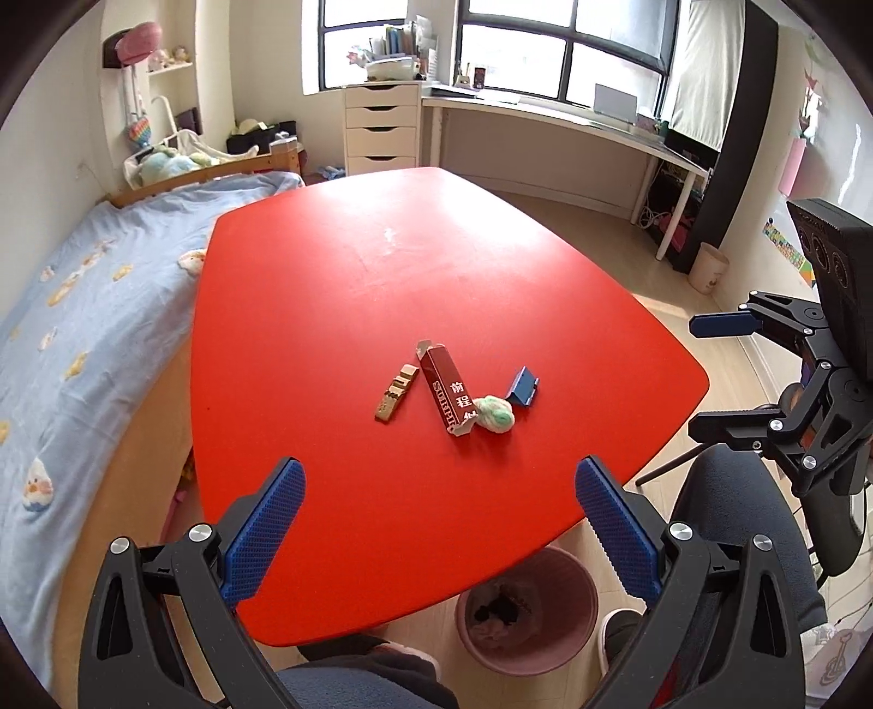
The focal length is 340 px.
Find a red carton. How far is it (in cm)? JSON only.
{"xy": [450, 392], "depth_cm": 25.9}
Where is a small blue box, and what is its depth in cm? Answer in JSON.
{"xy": [522, 390], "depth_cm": 27.0}
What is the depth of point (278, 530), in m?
0.086
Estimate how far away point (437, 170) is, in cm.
67.2
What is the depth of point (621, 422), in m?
0.263
